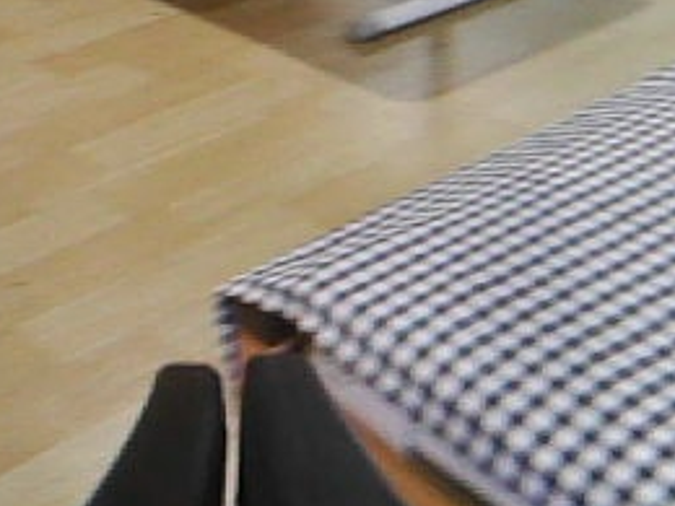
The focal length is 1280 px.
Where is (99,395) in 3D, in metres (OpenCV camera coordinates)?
(-0.302, 0.182, 1.634)

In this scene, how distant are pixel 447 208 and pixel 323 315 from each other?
5.90 inches

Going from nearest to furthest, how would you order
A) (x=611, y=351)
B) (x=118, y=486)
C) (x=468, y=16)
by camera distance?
(x=118, y=486) → (x=611, y=351) → (x=468, y=16)

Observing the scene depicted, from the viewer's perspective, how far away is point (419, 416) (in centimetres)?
89.6

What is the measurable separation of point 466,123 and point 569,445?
1519mm

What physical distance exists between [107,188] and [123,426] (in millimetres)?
611

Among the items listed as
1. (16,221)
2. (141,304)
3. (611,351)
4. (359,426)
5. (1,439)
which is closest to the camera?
(611,351)

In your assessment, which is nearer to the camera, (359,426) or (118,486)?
(118,486)

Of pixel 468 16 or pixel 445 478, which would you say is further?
pixel 468 16

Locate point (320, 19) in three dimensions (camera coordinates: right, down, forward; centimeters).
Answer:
(-3.3, -49.8, 270.1)

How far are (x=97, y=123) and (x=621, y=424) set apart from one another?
1641 mm

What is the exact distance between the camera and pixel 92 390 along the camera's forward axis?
1.644 metres

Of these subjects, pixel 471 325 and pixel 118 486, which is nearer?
pixel 118 486

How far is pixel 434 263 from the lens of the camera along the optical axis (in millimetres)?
961

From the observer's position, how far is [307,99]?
2374 mm

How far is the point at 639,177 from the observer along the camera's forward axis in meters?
1.065

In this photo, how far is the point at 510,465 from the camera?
0.843 metres

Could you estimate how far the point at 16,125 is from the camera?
2.282 m

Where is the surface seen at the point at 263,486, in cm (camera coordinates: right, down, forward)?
(-0.5, 1.7, 9.5)

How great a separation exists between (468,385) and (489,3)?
6.642 feet

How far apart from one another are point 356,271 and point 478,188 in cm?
15.1

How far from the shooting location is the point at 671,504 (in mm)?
771

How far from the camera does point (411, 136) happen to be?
224.7 centimetres
